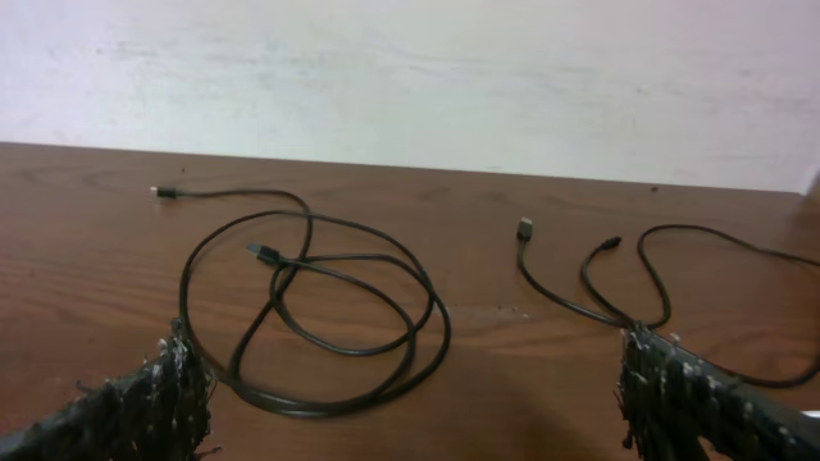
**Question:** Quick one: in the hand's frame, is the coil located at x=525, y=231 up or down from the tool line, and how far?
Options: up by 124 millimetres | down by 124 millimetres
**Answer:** down by 124 millimetres

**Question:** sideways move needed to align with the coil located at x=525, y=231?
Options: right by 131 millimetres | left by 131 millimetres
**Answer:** right by 131 millimetres

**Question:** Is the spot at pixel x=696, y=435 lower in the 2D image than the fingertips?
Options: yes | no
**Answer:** yes

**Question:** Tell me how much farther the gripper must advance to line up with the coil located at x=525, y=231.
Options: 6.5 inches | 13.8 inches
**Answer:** 13.8 inches

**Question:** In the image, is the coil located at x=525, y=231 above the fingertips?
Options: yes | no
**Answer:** yes

